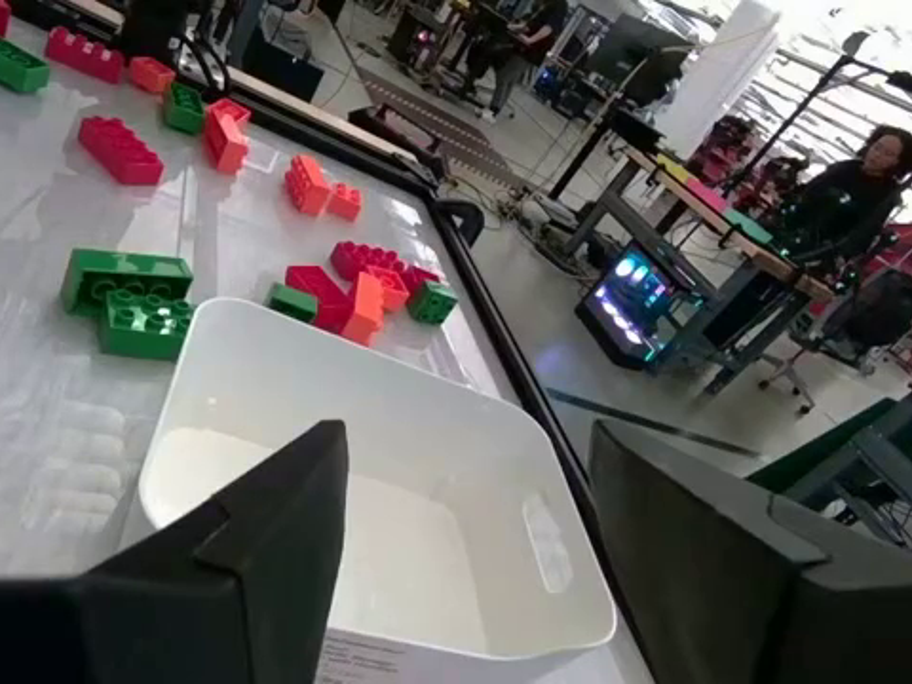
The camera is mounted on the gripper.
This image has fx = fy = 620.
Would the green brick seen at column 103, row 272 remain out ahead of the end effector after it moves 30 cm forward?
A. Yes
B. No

B

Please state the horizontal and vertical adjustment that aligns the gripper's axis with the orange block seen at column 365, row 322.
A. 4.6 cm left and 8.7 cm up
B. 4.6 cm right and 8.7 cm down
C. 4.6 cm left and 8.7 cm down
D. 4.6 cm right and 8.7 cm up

C

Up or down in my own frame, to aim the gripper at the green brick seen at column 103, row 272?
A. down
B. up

A

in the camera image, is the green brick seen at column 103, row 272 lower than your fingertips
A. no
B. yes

A

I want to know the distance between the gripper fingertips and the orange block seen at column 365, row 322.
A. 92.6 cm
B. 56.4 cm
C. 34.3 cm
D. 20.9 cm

C

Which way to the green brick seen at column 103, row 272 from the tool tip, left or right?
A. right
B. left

B

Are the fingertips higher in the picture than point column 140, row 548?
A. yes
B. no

A

